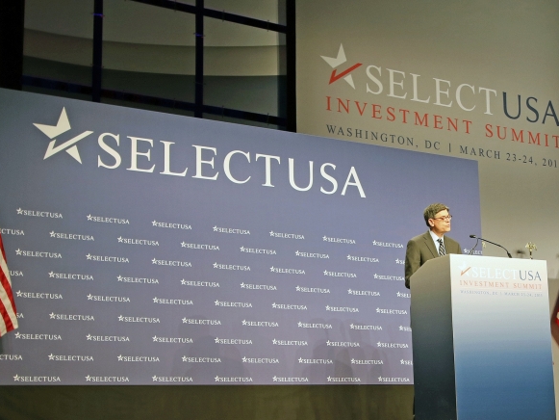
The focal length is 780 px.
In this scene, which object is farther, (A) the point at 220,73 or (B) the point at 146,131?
(A) the point at 220,73

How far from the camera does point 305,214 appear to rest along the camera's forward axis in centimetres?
647

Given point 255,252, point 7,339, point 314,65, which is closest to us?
point 7,339

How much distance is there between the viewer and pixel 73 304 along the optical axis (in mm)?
5418

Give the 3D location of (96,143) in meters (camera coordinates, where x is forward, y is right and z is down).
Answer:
(5.75, -1.35, -0.49)

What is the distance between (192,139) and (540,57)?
4.62 m

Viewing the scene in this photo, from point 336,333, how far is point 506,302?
2.36m

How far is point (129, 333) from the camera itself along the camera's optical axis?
5552 mm

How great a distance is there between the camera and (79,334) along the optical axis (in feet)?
17.7

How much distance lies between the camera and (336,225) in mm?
6571

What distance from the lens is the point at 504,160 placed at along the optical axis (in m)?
8.32

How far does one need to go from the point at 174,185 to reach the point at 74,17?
6.27ft

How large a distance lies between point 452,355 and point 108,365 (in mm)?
2556

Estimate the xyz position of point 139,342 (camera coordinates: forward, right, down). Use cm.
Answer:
(557, -100, 94)

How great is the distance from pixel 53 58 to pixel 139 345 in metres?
2.62

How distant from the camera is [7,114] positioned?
5480 mm

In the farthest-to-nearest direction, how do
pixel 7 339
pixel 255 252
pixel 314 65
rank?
1. pixel 314 65
2. pixel 255 252
3. pixel 7 339

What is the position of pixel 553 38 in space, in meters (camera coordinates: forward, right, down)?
(8.86, 3.12, -1.95)

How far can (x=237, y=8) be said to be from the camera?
748 cm

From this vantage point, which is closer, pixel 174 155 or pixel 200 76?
pixel 174 155

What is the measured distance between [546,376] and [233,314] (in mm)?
2520

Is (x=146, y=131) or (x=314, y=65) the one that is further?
(x=314, y=65)

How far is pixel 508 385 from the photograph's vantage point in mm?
4096
